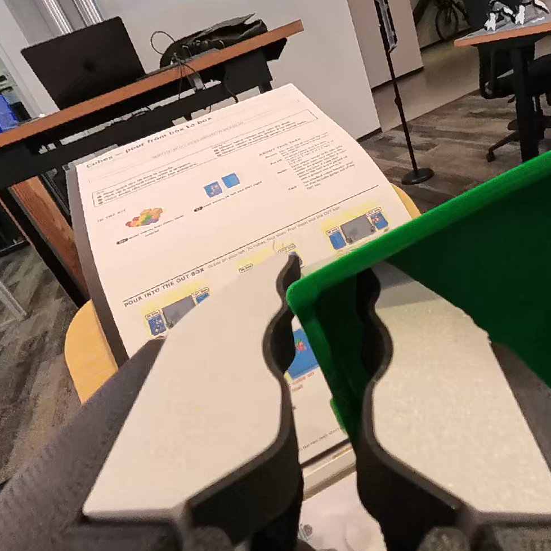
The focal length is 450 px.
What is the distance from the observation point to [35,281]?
15.741ft

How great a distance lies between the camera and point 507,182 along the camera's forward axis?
10.0 cm

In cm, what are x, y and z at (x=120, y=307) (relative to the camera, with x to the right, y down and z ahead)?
(-13.1, 2.9, 41.5)

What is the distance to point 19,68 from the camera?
11.178ft

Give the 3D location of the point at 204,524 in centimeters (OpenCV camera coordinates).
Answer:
(-0.9, 3.5, 6.3)

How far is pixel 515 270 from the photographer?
0.600ft

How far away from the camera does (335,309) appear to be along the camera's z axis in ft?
0.471

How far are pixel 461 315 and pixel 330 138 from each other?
16.67 inches

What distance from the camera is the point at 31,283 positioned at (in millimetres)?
4785

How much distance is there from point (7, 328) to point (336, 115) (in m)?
3.563

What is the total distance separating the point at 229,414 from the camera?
0.077 meters

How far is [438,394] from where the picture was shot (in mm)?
77

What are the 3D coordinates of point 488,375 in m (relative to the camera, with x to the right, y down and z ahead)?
(0.040, 0.019, 0.080)

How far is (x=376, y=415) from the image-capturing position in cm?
7.4
